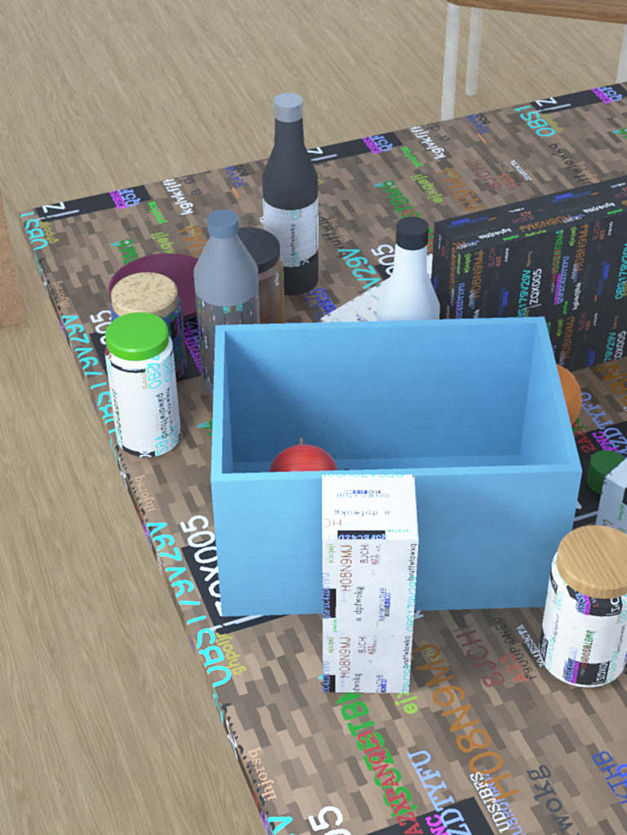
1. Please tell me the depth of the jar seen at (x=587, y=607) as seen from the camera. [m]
Around 1.12 m.
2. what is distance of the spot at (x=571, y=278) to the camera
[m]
Around 1.40 m.
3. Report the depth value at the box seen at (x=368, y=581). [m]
Around 1.10 m.
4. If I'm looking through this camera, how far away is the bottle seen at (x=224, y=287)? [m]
Around 1.37 m.
